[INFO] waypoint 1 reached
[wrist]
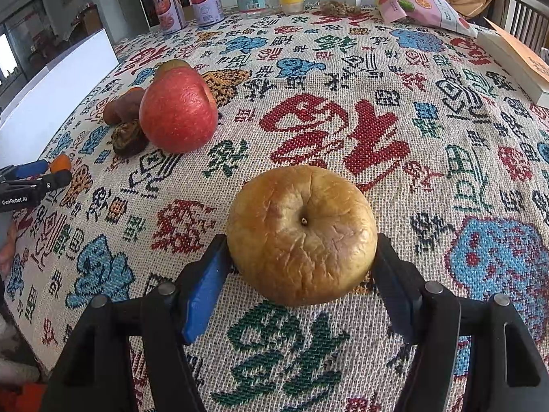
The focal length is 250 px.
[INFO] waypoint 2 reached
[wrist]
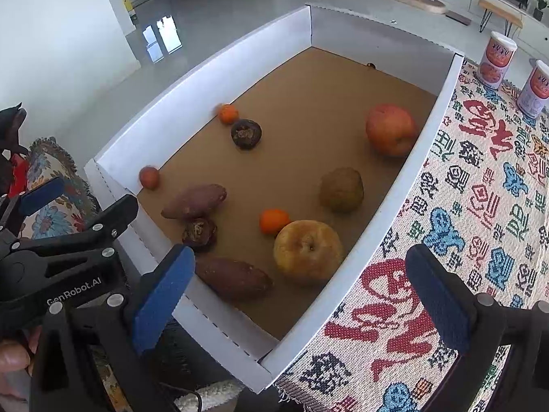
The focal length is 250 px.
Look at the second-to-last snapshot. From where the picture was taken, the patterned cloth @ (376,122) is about 198 mm away.
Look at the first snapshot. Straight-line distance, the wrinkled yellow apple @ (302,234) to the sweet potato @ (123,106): 244 mm.
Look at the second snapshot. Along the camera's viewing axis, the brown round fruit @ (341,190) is 261 mm out.
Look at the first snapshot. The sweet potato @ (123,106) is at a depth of 213 mm.
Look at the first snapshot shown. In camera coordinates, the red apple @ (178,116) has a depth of 155 mm.
